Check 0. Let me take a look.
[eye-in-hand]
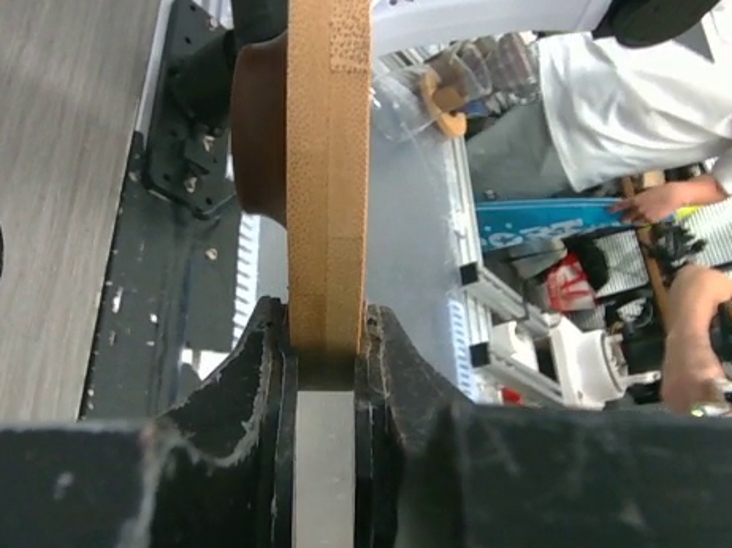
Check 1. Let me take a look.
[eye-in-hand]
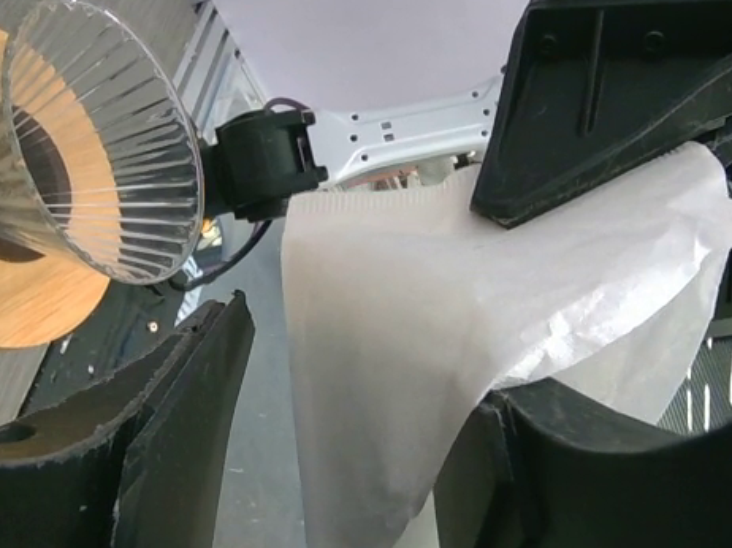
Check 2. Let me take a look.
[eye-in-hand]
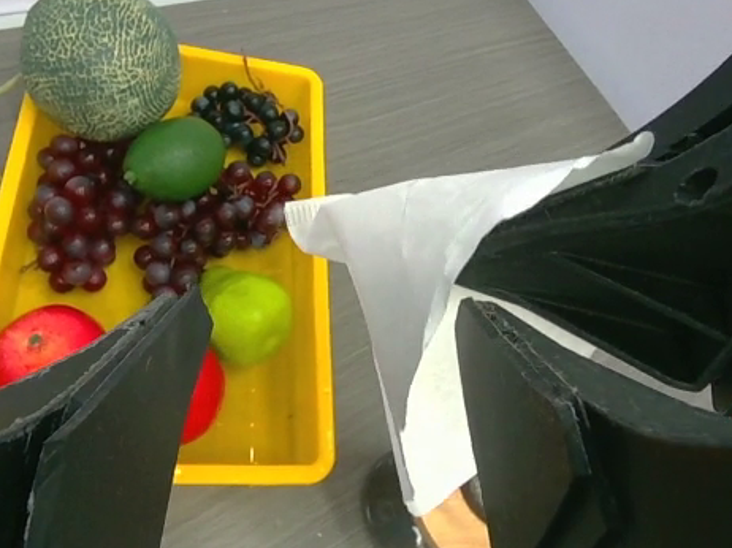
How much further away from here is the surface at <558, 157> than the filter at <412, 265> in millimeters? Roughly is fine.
578 millimeters
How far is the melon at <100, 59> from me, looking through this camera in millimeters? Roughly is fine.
418 millimeters
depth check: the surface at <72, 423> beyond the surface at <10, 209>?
No
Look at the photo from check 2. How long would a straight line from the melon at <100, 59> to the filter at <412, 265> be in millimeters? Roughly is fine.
357 millimeters
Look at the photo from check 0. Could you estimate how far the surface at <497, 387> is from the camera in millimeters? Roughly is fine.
836 millimeters
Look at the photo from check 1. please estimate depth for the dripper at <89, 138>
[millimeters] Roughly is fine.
247 millimeters
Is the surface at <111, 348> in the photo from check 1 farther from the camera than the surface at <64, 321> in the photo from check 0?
Yes
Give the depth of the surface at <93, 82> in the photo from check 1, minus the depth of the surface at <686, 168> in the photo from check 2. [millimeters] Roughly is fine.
90 millimeters
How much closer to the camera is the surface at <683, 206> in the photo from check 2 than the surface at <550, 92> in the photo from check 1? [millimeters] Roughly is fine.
41 millimeters
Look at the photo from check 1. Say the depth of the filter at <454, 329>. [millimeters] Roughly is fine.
107 millimeters
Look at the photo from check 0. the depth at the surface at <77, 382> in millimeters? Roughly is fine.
348 millimeters
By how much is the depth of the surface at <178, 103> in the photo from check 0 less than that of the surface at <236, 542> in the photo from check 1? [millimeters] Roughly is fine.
102 millimeters
